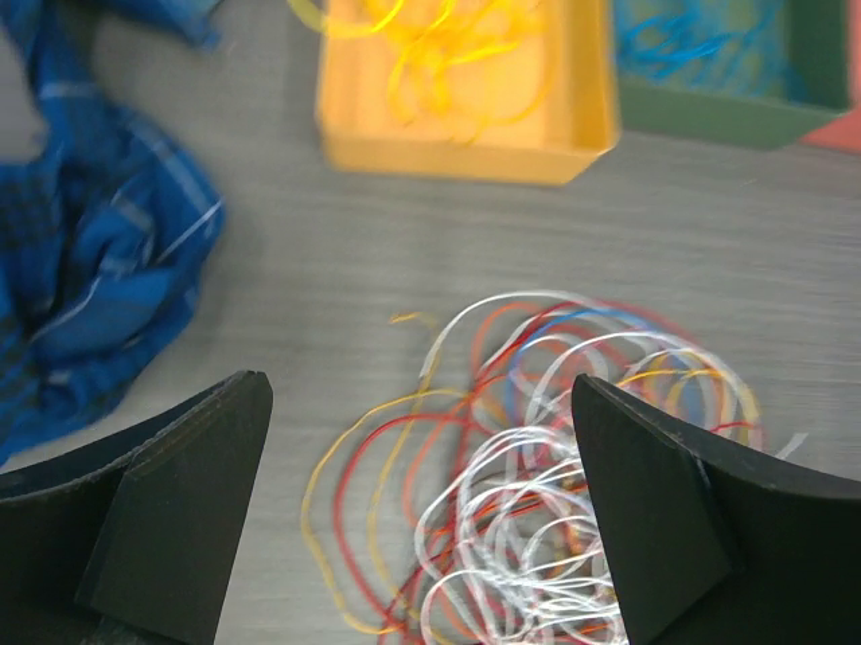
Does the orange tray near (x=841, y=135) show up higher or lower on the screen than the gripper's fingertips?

higher

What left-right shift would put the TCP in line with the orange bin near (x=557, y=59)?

right: 9.9 centimeters

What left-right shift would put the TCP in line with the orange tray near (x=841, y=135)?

right: 32.0 centimeters

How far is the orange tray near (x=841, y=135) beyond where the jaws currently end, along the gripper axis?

about 28.4 centimeters

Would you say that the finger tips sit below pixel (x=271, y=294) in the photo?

yes

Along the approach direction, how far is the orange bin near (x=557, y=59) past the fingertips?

about 31.7 centimeters

